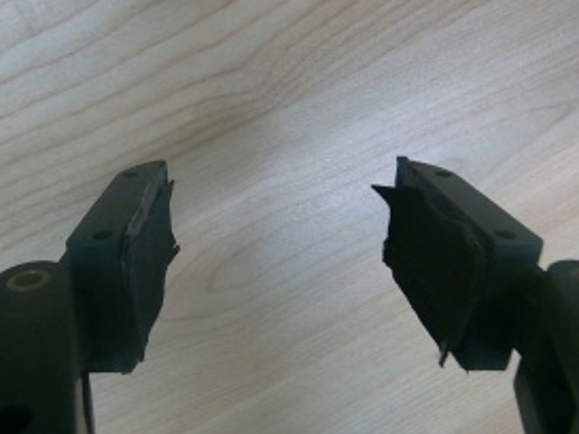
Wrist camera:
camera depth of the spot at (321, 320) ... 17.7 cm.
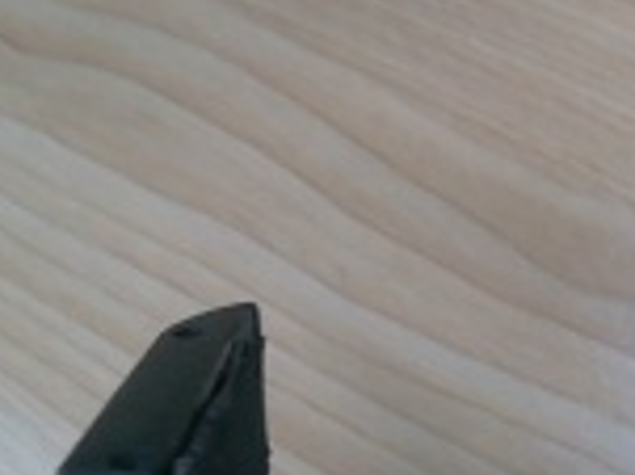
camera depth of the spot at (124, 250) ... 17.8 cm.
